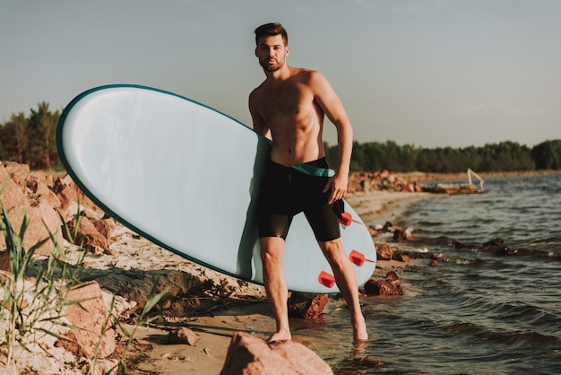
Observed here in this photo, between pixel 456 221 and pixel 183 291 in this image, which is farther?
pixel 456 221

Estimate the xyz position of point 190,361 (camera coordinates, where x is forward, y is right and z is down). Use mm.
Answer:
(3035, -485, 938)

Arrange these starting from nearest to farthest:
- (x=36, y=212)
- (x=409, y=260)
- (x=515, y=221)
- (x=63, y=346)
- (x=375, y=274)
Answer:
1. (x=63, y=346)
2. (x=36, y=212)
3. (x=375, y=274)
4. (x=409, y=260)
5. (x=515, y=221)

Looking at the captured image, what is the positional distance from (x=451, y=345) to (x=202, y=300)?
75.5 inches

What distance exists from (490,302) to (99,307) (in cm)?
347

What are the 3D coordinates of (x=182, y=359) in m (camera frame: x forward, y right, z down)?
(3.06, -0.53, 0.93)

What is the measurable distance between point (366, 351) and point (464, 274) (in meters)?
3.71

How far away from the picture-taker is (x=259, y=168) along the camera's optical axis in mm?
3920

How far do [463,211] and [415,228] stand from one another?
23.9 feet

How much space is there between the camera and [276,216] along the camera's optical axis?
11.5 ft

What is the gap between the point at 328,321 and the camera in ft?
13.8

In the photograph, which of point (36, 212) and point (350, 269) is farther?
point (36, 212)

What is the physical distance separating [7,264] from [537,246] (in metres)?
8.35

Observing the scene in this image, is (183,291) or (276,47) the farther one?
(183,291)

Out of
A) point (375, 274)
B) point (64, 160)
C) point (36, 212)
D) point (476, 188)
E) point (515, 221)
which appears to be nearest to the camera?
point (64, 160)

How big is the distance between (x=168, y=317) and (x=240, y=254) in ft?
2.21

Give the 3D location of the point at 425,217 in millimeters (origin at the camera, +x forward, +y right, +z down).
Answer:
(17125, 4395, 912)

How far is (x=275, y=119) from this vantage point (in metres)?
3.54

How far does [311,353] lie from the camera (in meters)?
2.34

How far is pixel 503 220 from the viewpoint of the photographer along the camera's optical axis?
15.5 meters

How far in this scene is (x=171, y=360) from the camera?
303cm

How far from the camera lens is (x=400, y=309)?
466 centimetres

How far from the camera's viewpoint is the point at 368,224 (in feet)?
46.9
